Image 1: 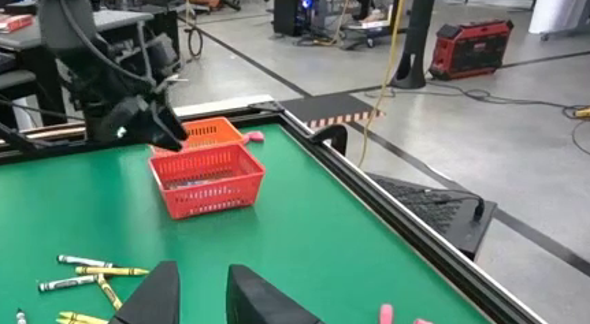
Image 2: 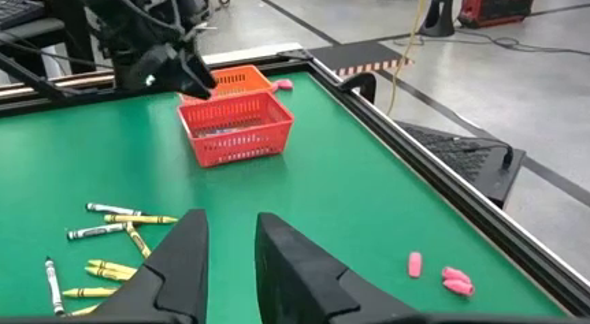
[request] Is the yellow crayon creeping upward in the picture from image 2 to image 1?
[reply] No
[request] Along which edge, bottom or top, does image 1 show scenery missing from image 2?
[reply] Top
